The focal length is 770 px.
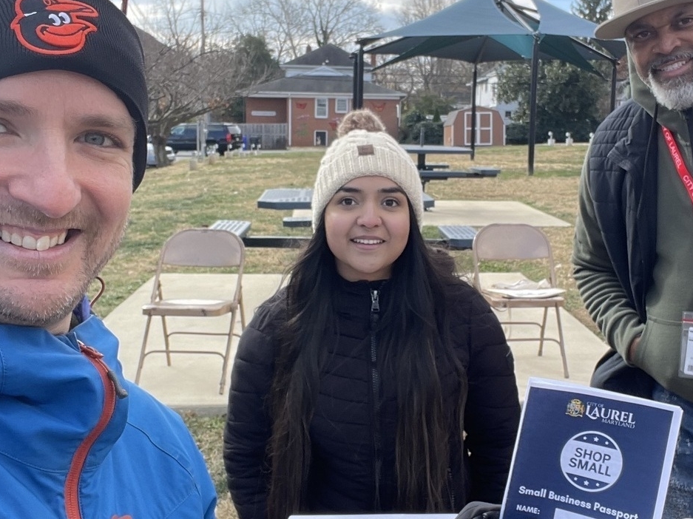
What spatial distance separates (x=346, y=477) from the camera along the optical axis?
239cm

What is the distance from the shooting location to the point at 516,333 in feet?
21.0

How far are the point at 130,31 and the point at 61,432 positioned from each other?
1.96 feet

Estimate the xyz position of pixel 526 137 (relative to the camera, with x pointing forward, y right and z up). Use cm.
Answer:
(4210, 1010, 682)

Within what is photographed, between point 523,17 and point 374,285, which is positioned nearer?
point 374,285

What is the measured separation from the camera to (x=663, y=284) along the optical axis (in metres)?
2.33

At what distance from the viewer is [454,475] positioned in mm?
2406

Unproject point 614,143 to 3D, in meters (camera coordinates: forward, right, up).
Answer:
(2.45, 0.88, 0.38)

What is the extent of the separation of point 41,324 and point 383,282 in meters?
1.52

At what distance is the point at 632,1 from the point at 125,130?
1.65 metres

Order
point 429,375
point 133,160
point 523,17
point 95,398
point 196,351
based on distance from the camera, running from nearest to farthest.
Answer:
point 95,398, point 133,160, point 429,375, point 196,351, point 523,17

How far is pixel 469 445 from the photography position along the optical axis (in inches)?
101

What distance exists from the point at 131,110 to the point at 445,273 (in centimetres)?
149

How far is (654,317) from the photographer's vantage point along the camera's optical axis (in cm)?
235

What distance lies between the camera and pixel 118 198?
1130 mm

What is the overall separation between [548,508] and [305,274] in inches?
52.3

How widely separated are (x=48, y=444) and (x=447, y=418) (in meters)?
1.53

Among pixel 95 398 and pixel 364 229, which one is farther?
pixel 364 229

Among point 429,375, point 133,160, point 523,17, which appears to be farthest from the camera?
point 523,17

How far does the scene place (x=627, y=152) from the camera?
2352mm

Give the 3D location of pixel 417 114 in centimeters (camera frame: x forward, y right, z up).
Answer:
(4546, 430, 869)

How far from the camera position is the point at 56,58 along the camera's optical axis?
3.43 feet

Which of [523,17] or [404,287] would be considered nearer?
[404,287]
